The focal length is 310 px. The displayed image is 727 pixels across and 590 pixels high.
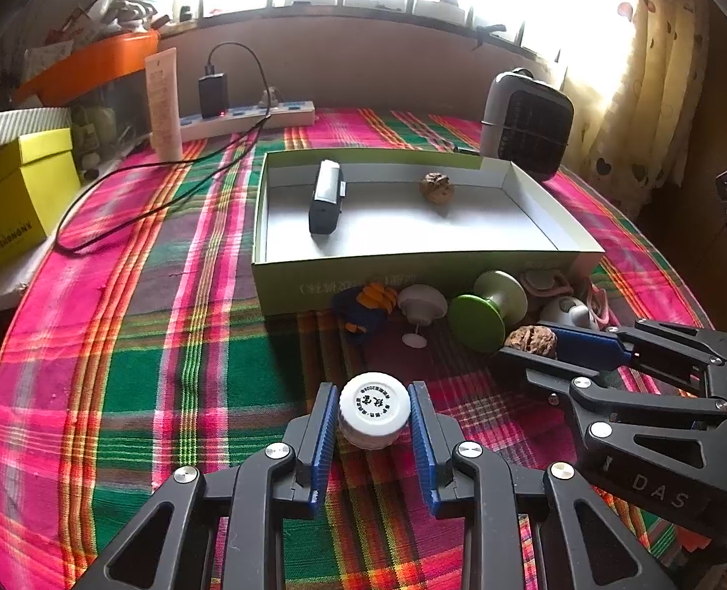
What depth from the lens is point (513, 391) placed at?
13.8 cm

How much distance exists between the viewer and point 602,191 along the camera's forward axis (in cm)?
62.7

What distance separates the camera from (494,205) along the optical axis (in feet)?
0.871

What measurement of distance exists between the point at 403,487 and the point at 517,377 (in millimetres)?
68

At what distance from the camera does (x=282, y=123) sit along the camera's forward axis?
0.380 m

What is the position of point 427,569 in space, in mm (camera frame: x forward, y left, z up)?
(80, -24, -103)

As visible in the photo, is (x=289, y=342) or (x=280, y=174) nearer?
(x=289, y=342)

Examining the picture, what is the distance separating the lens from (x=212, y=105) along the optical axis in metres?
0.352

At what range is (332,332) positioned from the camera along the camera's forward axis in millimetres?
154

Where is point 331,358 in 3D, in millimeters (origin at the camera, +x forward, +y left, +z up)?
(144, 15, -30)

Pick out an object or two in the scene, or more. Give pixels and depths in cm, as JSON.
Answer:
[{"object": "blue-and-orange toy", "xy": [364, 306], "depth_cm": 14.4}, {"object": "white bottle cap", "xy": [374, 409], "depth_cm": 10.4}, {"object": "plaid cloth", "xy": [146, 373], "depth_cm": 12.5}, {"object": "white suction hook", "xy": [419, 306], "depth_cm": 14.8}]

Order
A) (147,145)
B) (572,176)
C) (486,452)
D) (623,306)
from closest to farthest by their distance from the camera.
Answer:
1. (486,452)
2. (623,306)
3. (147,145)
4. (572,176)

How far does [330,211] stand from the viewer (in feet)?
0.634

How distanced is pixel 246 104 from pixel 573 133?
779 millimetres

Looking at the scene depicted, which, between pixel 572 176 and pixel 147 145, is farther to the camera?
pixel 572 176

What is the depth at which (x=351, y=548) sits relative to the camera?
86mm

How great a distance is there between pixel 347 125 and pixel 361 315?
371 mm

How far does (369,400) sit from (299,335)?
0.193 ft
